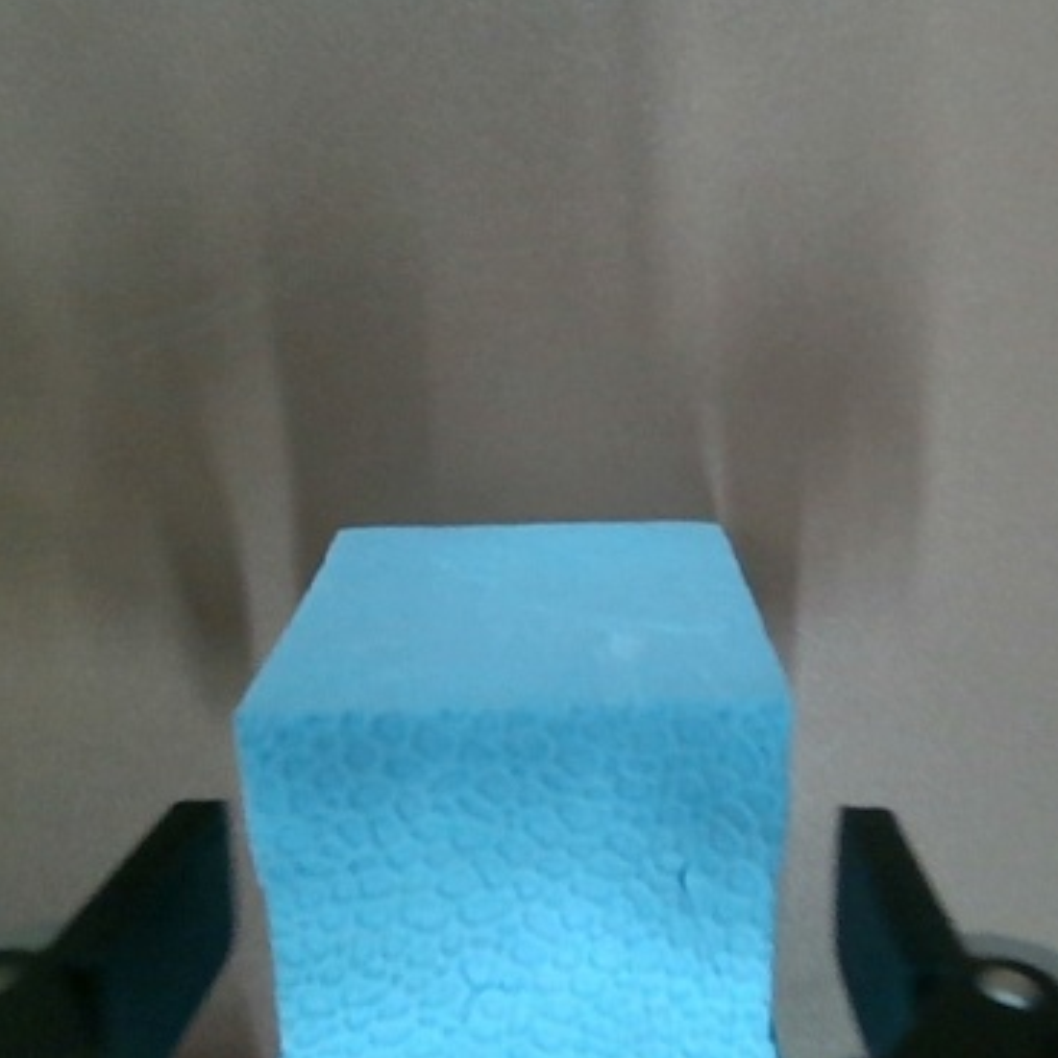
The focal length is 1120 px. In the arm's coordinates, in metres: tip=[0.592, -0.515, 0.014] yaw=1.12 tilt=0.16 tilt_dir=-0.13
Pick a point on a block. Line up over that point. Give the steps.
Block: at (514, 733)
Where the gripper would land: (532, 878)
Gap right in the picture ≈ 0.001 m
Gap up in the picture ≈ 0.045 m
Picture right, in the arm's axes = (cos(yaw), sin(yaw)) = (cos(1.12), sin(1.12)) = (0.436, 0.900)
Picture up, in the arm's axes = (-sin(yaw), cos(yaw)) = (-0.900, 0.436)
Move = gap right × picture right + gap up × picture up = 0.001 × (0.436, 0.900) + 0.045 × (-0.900, 0.436) = (-0.040, 0.021) m
Target = tip + move = (0.592, -0.515) + (-0.040, 0.021) = (0.552, -0.494) m
Length of the move = √((-0.040)² + 0.021²) = 0.045 m
Lined up already (within 0.02 m)? 0.045 ≥ 0.02, so no
